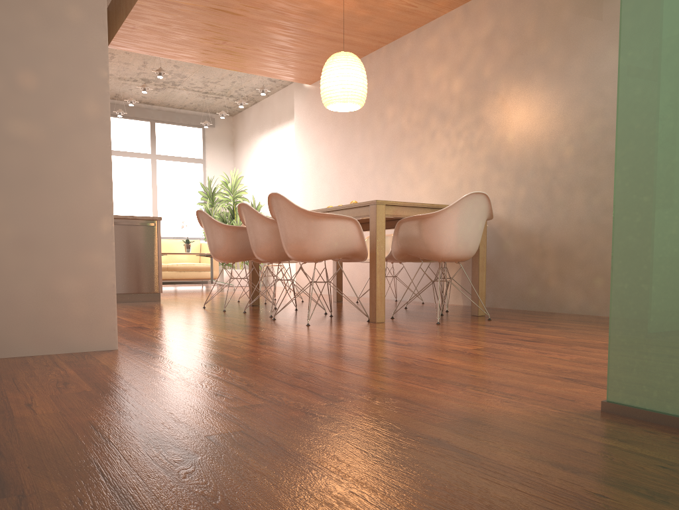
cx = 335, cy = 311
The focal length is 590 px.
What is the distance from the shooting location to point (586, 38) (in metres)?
4.39

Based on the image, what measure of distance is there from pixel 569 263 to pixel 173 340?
3154 mm

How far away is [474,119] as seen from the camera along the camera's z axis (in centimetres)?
539

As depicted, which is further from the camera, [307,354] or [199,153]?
[199,153]

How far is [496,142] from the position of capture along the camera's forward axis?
5.18 metres

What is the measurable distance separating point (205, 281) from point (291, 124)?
3.07m

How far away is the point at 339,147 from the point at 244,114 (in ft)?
15.9

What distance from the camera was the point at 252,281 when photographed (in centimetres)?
557

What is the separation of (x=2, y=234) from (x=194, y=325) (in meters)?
1.48

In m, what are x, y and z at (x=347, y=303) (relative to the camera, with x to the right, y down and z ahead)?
(0.12, -0.09, 5.96)

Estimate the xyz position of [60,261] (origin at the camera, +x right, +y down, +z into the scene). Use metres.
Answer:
(-1.20, -0.22, 2.55)

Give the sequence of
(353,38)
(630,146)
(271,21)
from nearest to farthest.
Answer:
(630,146) < (271,21) < (353,38)

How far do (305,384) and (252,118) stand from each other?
10125 millimetres

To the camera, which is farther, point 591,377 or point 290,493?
point 591,377

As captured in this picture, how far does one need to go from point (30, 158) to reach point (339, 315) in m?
2.54

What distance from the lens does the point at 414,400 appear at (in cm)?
167

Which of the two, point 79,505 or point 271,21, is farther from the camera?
point 271,21

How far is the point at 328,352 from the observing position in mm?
2607

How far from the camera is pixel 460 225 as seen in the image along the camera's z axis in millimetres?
3852

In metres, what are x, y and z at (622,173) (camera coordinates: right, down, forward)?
(0.73, -0.35, 1.48)

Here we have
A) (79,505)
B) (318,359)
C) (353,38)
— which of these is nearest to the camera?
(79,505)

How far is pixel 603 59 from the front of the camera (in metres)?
4.29

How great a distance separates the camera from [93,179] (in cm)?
260
